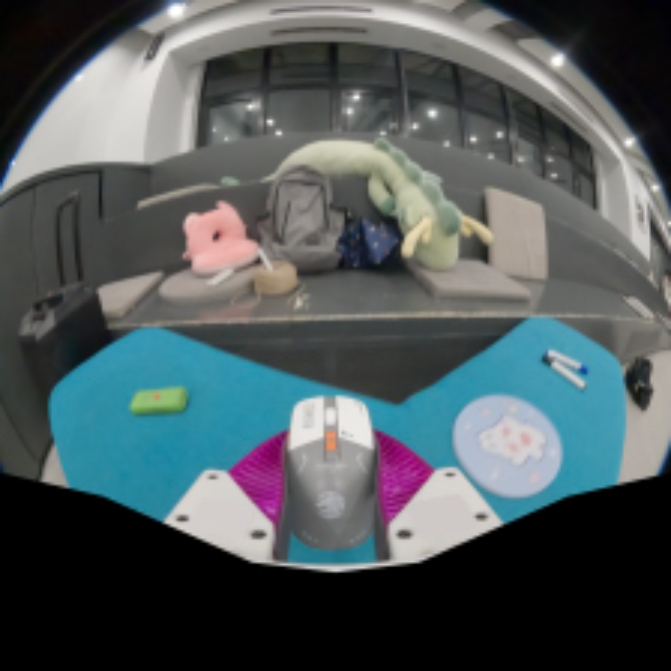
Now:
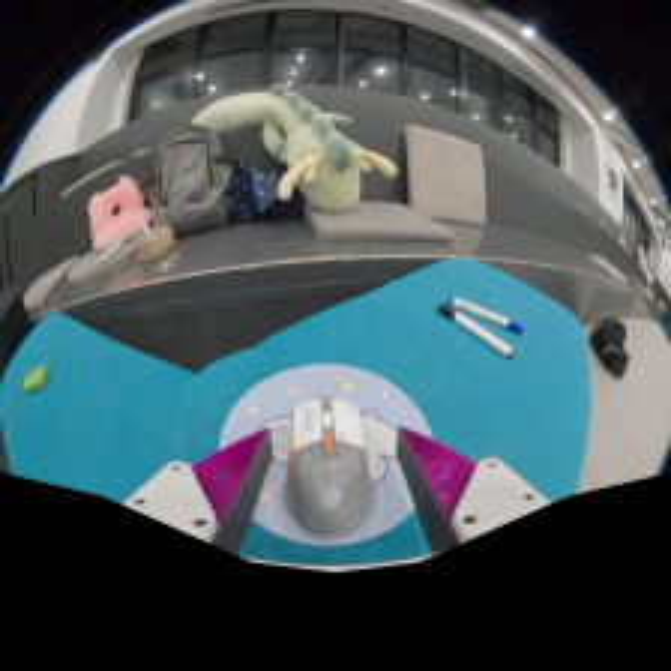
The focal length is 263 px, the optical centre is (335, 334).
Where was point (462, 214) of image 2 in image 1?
[529, 271]
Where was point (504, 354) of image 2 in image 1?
[580, 389]
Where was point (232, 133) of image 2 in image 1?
[338, 180]
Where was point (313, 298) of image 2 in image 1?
[436, 346]
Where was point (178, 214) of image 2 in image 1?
[296, 253]
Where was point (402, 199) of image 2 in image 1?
[483, 257]
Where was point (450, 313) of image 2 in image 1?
[549, 361]
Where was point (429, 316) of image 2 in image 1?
[537, 363]
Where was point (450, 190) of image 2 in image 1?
[521, 249]
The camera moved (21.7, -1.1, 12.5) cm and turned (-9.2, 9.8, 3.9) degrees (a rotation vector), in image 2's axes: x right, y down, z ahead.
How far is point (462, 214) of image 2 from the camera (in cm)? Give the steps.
In image 1: (529, 271)
Lens distortion: too large to triangulate
Depth by eye ≈ 107.4 cm
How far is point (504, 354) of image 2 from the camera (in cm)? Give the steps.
In image 1: (580, 389)
Lens distortion: too large to triangulate
Depth by eye ≈ 32.7 cm
